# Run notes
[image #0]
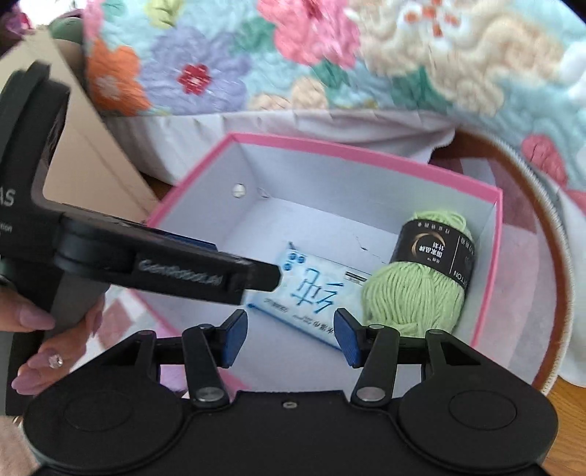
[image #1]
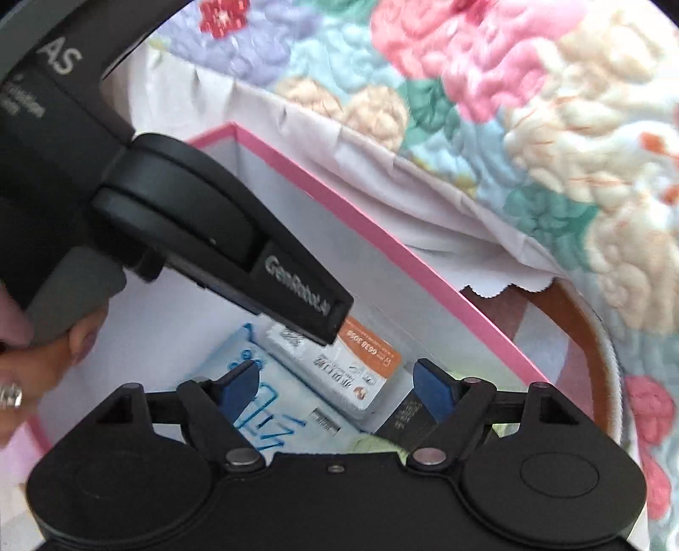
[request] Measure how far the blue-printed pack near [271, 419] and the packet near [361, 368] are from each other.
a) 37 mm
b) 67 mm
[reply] b) 67 mm
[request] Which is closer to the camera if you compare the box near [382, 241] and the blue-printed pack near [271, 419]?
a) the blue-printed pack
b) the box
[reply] b) the box
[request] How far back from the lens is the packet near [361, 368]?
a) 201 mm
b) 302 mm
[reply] a) 201 mm
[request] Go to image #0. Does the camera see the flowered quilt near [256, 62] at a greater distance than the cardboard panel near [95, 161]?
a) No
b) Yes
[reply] a) No
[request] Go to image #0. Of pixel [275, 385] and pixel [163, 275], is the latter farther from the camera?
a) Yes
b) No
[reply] b) No
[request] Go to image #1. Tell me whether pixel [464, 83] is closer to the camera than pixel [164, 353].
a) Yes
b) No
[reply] a) Yes
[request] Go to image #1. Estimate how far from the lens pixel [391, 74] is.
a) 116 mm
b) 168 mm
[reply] b) 168 mm
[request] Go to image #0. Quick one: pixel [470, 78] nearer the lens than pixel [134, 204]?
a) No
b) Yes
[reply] b) Yes
